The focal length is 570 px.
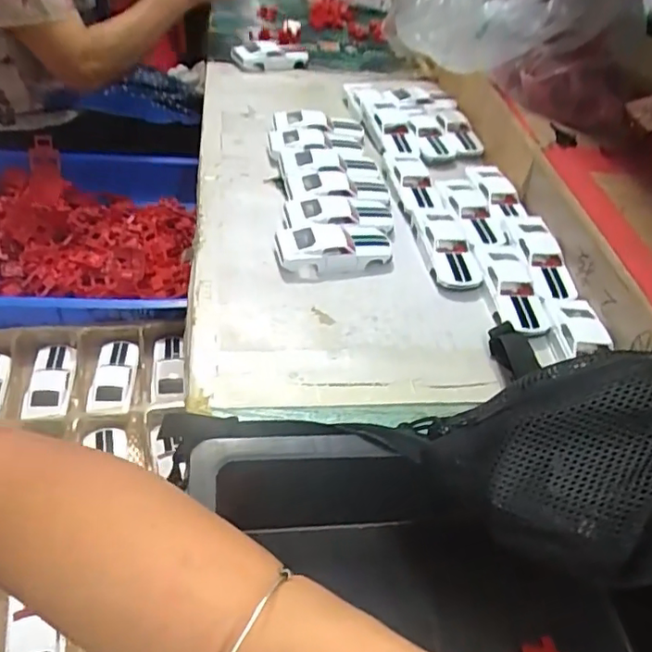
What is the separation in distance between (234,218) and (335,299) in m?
0.167

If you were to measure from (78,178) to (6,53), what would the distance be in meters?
0.227

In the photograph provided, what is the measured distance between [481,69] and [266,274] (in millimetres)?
435

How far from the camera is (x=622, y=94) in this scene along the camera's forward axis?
69.8 cm

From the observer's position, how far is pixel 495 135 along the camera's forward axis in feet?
2.494

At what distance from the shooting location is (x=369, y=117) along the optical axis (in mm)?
788

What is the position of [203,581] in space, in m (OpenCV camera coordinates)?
(-0.052, 0.108, 0.239)

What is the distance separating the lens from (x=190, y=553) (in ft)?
0.798

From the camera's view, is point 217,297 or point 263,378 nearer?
point 263,378

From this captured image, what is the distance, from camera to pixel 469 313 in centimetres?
59.5

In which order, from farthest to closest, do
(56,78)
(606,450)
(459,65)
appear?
(56,78)
(459,65)
(606,450)

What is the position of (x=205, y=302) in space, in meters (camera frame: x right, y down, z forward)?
(-0.121, -0.024, 0.565)

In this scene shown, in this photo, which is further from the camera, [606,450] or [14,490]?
[606,450]

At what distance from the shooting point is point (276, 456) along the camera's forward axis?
0.353 m

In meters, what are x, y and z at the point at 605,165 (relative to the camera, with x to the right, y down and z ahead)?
(0.331, -0.191, 0.671)

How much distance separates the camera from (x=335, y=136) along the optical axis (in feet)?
2.524

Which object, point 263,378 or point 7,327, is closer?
point 263,378

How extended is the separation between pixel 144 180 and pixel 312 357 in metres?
0.671

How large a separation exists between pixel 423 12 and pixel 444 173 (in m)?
0.283

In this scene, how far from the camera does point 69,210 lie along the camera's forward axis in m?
0.918

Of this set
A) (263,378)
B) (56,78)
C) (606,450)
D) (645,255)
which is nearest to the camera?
(606,450)

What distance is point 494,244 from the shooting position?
0.655m

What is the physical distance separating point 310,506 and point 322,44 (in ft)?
2.773
